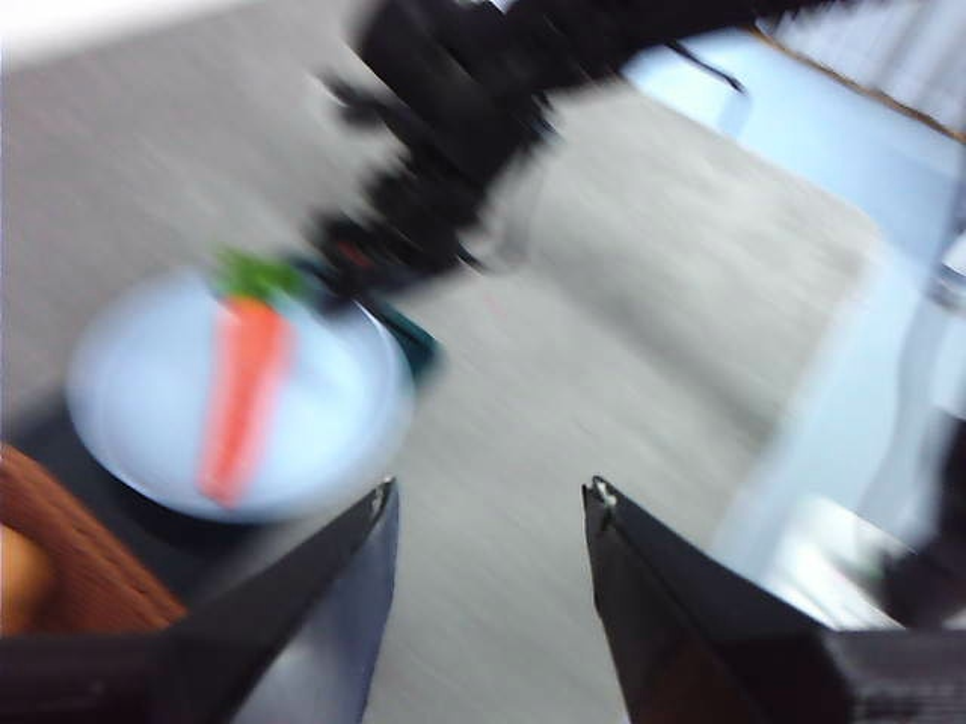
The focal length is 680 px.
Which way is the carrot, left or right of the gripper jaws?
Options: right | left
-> left
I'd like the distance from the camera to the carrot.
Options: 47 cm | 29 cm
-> 47 cm
